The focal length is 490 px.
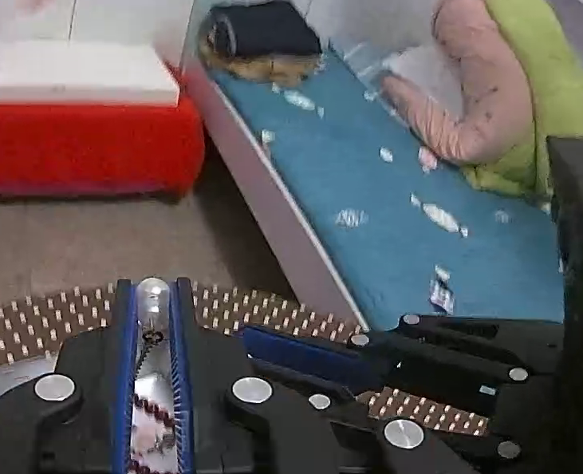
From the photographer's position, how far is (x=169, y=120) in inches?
49.90

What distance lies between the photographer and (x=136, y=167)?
52.28 inches

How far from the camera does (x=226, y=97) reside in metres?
1.287

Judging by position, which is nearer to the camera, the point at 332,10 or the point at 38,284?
the point at 38,284

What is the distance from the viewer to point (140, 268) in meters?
1.286

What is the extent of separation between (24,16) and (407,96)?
3.918ft

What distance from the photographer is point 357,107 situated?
4.824 ft

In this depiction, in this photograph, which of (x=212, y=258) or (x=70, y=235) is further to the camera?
(x=212, y=258)

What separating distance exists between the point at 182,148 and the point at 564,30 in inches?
53.69

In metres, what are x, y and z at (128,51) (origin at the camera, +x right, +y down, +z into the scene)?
(-0.482, -0.565, 1.366)

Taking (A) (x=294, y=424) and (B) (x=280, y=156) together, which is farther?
(B) (x=280, y=156)

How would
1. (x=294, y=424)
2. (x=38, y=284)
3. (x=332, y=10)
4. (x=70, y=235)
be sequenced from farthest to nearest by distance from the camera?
1. (x=332, y=10)
2. (x=70, y=235)
3. (x=38, y=284)
4. (x=294, y=424)

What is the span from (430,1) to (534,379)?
1.969m

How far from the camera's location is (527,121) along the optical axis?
127.4 centimetres

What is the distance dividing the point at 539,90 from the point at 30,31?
151.6 centimetres

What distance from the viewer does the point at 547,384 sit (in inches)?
5.94

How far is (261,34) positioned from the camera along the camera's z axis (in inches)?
51.91

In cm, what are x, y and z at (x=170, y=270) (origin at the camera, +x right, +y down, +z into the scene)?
(-32.7, 9.5, 132.1)

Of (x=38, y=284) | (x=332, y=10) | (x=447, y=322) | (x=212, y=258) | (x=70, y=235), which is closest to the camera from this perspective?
(x=447, y=322)

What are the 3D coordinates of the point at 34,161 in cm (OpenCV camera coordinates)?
(-66.9, -19.1, 115.9)

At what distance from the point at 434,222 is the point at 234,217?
673 millimetres

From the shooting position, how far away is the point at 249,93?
4.263ft

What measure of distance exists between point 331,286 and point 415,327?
75.9 cm
